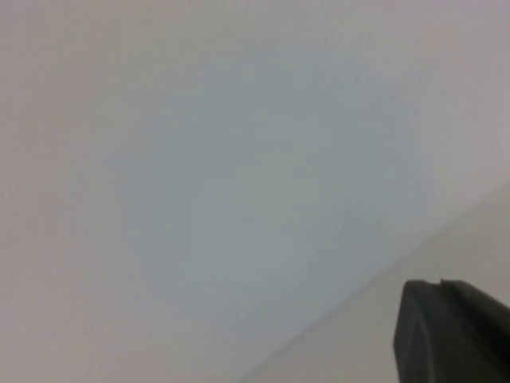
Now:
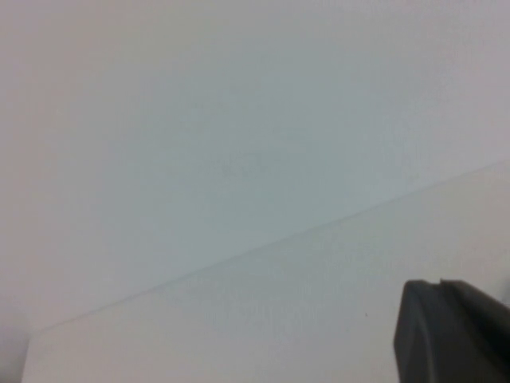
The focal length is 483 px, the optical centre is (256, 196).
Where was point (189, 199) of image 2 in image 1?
out of view
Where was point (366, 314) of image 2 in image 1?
out of view
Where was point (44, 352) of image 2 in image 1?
out of view
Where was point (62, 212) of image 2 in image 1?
out of view
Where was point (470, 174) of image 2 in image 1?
hidden
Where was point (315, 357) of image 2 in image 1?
out of view
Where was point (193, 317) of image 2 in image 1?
out of view
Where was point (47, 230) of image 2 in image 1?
out of view
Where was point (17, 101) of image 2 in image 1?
out of view
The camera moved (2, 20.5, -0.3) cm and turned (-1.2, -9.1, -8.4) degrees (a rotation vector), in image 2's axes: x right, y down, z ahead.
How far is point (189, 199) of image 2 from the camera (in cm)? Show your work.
Same point in image 1: out of view, so can't triangulate
Depth by eye ≈ 60.3 cm
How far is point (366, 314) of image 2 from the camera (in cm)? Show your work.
Same point in image 1: out of view, so can't triangulate
Depth by eye ≈ 52.1 cm
